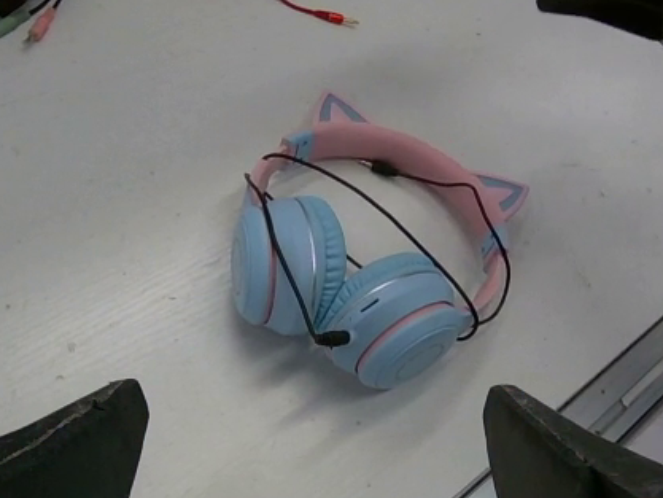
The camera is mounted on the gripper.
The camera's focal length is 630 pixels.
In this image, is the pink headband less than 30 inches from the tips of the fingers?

yep

